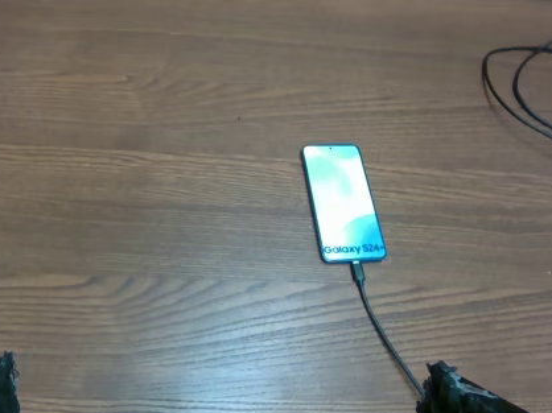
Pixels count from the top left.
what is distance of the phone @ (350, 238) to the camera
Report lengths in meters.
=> I'd estimate 0.49 m.
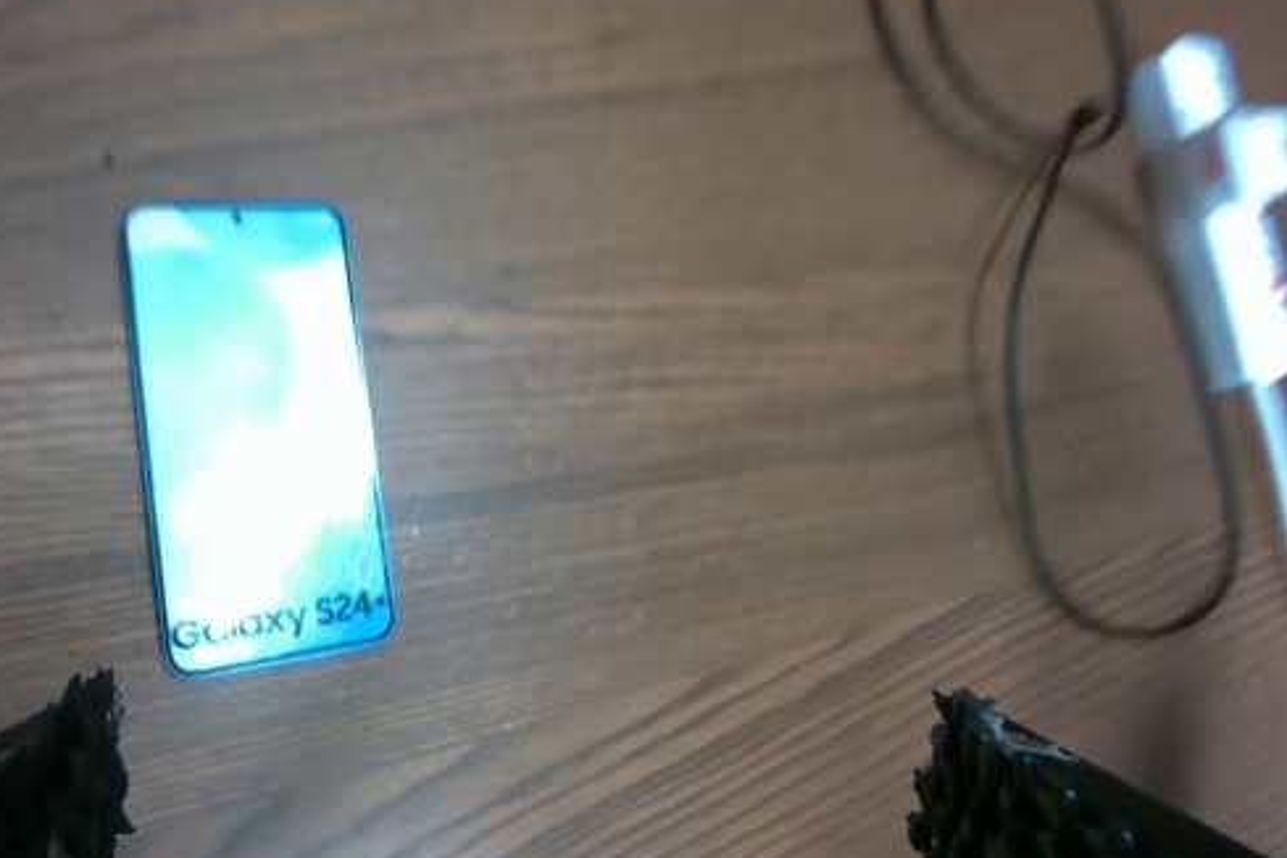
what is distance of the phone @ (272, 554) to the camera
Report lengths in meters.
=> I'd estimate 0.29 m.
